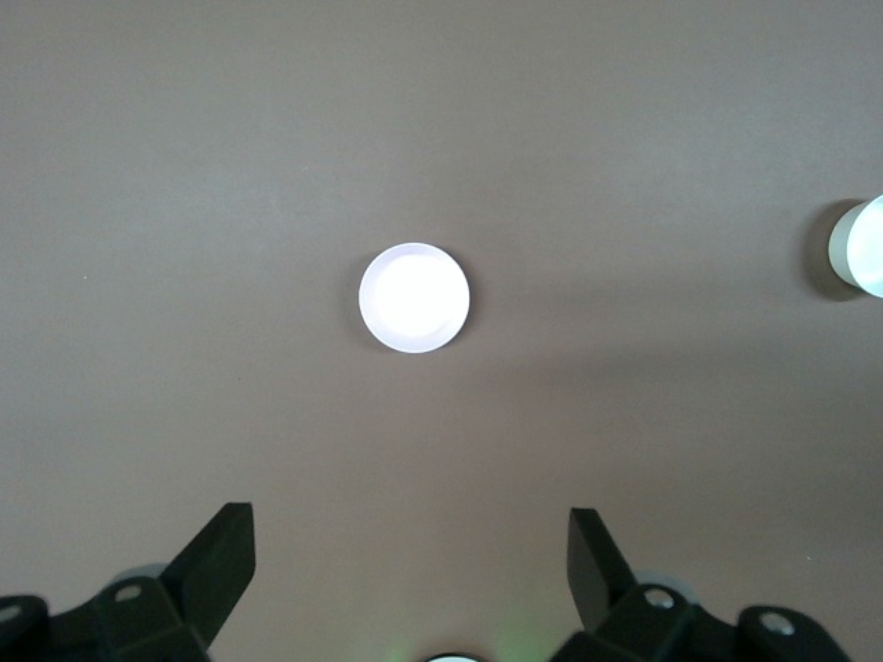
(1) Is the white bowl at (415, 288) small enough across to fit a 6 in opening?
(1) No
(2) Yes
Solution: (2) Yes
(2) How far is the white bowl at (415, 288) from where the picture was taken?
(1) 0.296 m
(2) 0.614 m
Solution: (2) 0.614 m
